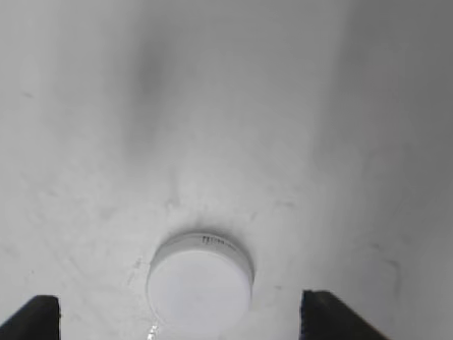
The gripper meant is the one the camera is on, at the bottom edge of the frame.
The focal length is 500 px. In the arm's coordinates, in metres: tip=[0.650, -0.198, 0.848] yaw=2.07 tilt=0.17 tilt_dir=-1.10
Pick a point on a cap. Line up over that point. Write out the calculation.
Cap: at (178, 301)
Going straight down, the gripper lands at: (208, 222)
Error right in the image: about -0.009 m
Error up in the image: about -0.027 m
Image right, in the arm's axes = (cos(yaw), sin(yaw)) = (cos(2.07), sin(2.07)) = (-0.479, 0.878)
Image up, in the arm's axes = (-sin(yaw), cos(yaw)) = (-0.878, -0.479)
Move = error right * image right + error up * image up = -0.009 * (-0.479, 0.878) + (-0.027) * (-0.878, -0.479) = (0.028, 0.005) m
New position = tip + move = (0.650, -0.198) + (0.028, 0.005) = (0.678, -0.193) m
Distance to move = sqrt(0.028^2 + 0.005^2) = 0.028 m
Already lined up (within 0.02 m)? 0.028 >= 0.02, so no
